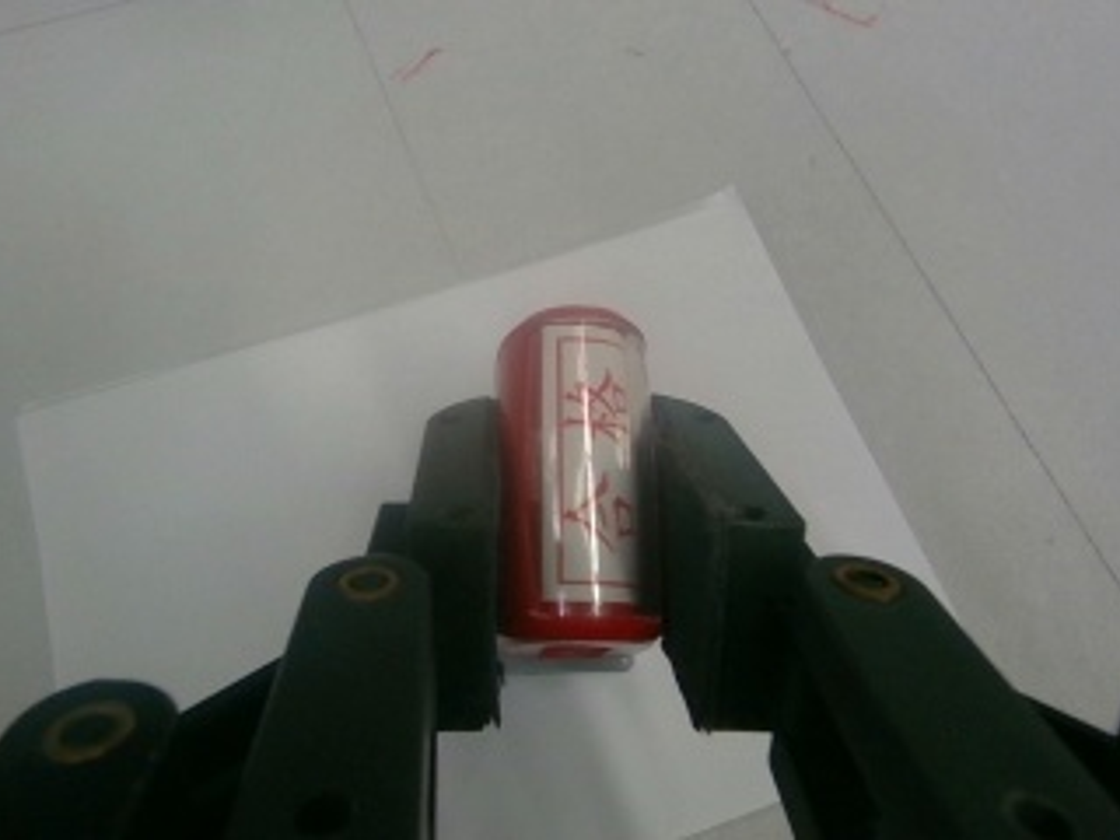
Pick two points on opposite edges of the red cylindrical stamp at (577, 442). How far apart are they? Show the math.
Actual size: about 4.2 cm
Endpoints: (576, 309), (581, 655)
Size in pixels = sqrt((581 - 576)^2 + (655 - 309)^2) = 346 px
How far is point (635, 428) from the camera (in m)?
0.09
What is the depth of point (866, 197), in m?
0.17
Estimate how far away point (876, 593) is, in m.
0.07
